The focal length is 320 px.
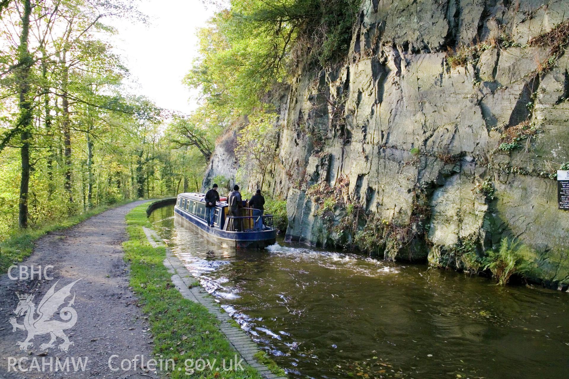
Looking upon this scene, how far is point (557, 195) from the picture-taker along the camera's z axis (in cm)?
765

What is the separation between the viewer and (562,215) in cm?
754

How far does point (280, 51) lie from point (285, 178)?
743cm

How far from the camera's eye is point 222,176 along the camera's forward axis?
31.1 metres

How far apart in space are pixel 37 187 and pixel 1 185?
1.42 meters

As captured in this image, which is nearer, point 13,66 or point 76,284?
point 76,284

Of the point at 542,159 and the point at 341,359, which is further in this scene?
the point at 542,159

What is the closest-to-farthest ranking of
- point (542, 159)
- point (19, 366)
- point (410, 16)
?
point (19, 366) → point (542, 159) → point (410, 16)

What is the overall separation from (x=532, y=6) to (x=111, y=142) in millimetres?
22465

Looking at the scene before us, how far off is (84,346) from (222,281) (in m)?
4.38

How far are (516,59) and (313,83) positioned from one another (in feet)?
29.8

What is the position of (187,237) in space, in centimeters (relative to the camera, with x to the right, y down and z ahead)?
(-472, 236, 1565)

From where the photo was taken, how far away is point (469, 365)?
4648 mm

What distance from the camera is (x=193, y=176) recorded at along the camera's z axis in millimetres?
50125

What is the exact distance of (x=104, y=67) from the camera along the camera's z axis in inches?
538

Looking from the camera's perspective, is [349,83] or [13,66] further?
[349,83]

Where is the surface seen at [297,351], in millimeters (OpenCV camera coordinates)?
(207, 2545, 5047)

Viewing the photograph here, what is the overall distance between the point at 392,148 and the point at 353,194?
2.29 metres

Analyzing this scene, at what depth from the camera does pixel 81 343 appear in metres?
4.43

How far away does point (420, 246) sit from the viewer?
10211 mm

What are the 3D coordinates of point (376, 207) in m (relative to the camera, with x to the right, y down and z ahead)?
(3.30, 0.64, 11.55)

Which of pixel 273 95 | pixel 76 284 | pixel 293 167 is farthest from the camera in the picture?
pixel 273 95

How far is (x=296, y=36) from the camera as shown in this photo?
59.6 ft
